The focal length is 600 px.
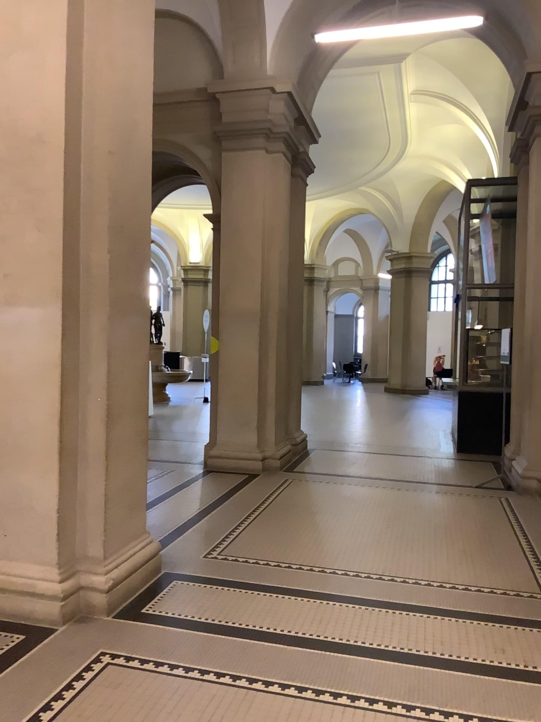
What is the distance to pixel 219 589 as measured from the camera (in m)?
3.78

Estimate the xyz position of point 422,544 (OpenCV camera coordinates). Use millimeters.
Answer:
(1181, 1472, 4617)

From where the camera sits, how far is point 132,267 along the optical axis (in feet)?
12.1

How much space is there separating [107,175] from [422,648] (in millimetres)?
3143

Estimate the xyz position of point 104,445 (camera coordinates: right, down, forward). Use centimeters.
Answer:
(-97, 54, 351)

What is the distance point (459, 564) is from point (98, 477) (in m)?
2.57

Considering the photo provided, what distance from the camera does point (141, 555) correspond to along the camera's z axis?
3859 mm

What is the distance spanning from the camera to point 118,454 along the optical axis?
3.65 metres

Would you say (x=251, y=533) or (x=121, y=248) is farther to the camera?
(x=251, y=533)

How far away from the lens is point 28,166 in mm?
3408

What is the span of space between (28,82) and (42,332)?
4.65 feet

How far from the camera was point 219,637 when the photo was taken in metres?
3.17

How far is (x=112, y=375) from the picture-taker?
3.57 meters

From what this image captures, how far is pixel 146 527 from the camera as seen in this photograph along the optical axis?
4.77 meters

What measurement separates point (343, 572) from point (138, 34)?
3777mm

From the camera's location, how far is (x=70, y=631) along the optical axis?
10.5ft

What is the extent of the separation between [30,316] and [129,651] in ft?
6.17

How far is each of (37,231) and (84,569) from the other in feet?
6.40

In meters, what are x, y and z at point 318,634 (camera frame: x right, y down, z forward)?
(0.26, 1.51, 3.23)
